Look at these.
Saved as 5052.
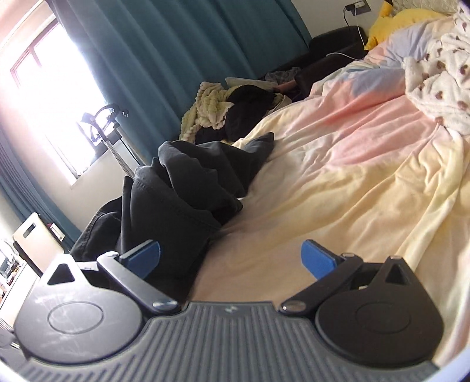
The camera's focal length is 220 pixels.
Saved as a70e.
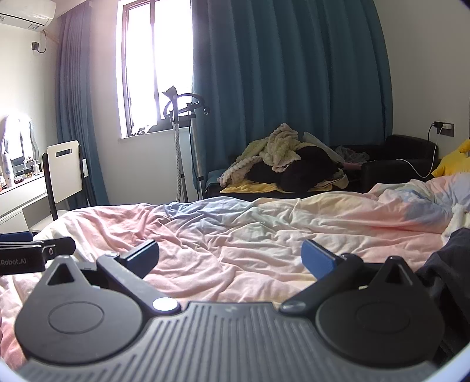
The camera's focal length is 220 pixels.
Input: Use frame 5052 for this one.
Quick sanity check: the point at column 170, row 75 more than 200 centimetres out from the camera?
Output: no
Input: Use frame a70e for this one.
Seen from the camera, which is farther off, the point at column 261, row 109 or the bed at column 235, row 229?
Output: the point at column 261, row 109
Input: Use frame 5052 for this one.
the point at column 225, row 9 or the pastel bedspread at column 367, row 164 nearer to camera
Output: the pastel bedspread at column 367, row 164
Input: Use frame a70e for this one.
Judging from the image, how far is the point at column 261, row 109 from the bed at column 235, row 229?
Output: 125.2 centimetres
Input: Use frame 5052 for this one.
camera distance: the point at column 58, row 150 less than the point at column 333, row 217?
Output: no
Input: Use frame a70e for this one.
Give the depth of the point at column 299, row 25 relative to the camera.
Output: 129.9 centimetres
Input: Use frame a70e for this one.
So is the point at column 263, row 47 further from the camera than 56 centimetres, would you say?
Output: yes
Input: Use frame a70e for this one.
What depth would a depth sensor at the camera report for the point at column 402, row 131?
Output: 140.5 centimetres
